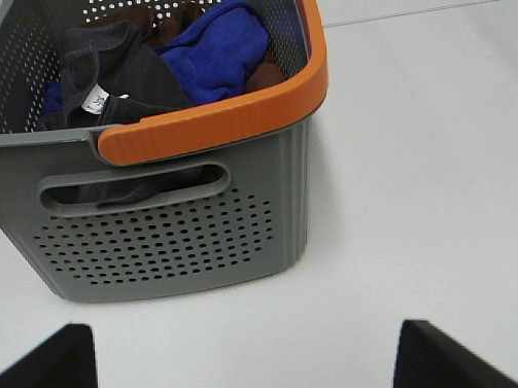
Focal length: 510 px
Could you tell me how far to the left or right the towel @ (x=113, y=72) is from the fingers (inches)? Roughly is fine. Return JSON. Use signs: + is left. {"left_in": 5}
How much further along its pointing direction must the tool tip go to reach the level of the towel @ (x=113, y=72) (inches)? Roughly is fine. Return JSON. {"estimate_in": 17}
